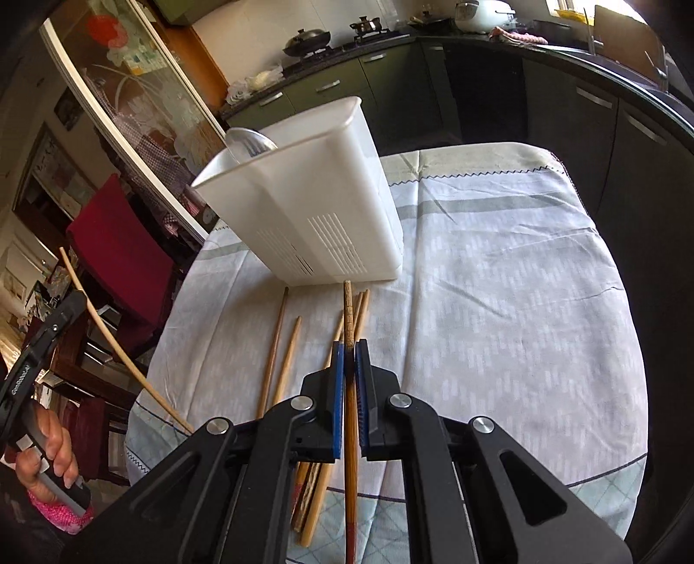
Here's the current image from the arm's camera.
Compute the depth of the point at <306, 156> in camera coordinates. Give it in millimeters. 146
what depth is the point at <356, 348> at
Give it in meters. 0.113
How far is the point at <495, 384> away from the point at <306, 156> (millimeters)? 204
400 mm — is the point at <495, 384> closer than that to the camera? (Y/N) Y.
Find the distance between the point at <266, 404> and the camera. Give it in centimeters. 22.9
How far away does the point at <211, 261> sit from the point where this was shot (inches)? 16.2
